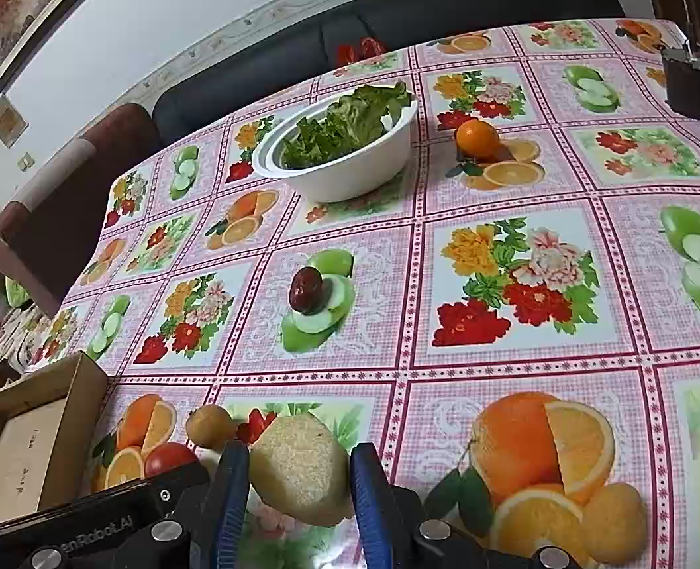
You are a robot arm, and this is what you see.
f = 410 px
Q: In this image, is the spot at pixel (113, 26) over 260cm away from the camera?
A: no
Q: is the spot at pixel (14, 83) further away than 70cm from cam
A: yes
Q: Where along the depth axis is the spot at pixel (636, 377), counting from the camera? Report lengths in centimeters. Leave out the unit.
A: 14.9
